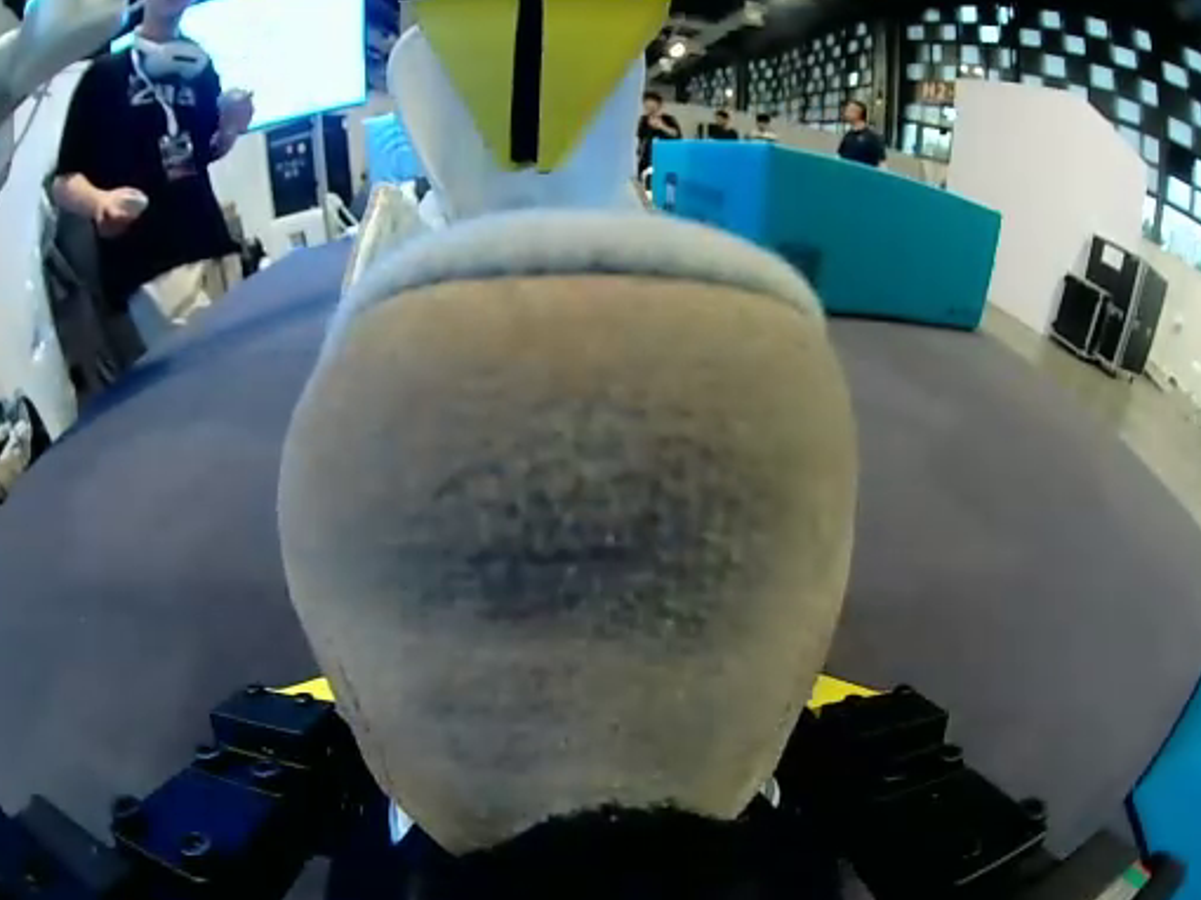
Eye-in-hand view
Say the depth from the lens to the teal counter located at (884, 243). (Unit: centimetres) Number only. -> 33.6
